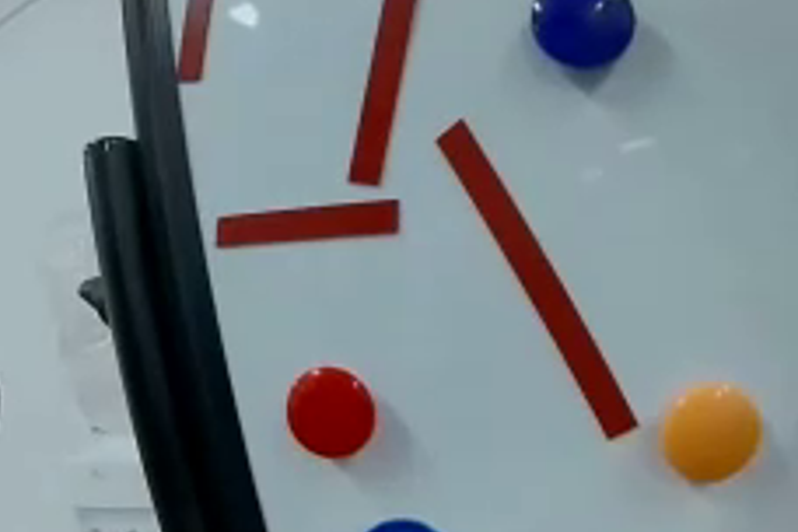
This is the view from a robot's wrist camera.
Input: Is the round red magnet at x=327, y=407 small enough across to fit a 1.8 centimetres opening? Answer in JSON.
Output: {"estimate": false}
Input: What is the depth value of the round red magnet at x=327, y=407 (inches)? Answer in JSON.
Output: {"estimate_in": 6.4}
